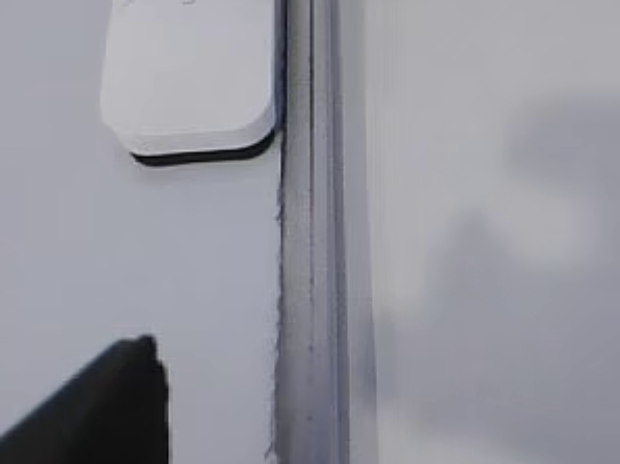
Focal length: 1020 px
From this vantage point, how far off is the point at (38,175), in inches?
15.6 inches.
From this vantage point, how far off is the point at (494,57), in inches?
16.0 inches.
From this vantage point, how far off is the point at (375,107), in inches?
15.7 inches.
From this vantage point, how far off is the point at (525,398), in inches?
12.8 inches.
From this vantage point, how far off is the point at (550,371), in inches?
13.0 inches.
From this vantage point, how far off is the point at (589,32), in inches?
16.0 inches.
